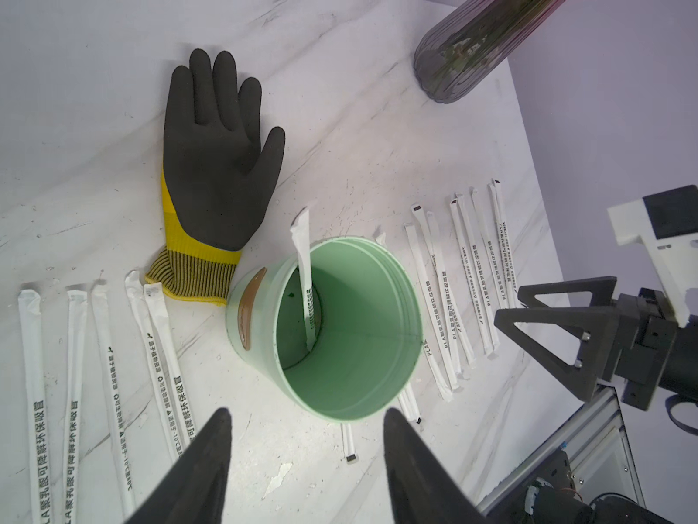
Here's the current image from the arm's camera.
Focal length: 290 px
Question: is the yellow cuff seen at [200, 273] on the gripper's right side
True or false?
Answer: false

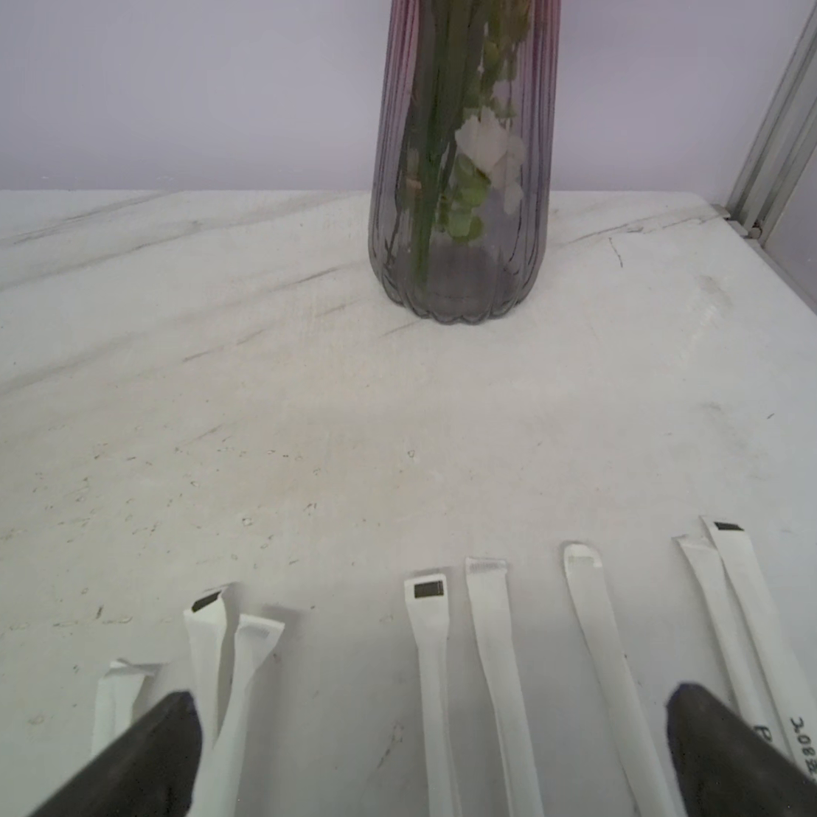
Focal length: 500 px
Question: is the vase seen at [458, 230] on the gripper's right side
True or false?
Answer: true

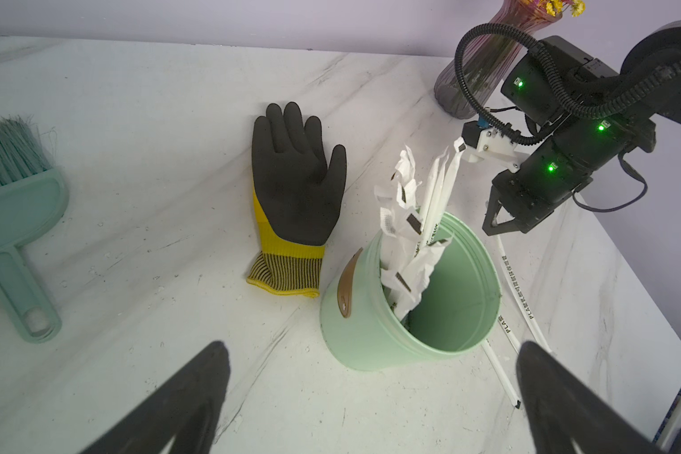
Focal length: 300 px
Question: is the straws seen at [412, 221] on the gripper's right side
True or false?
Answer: true

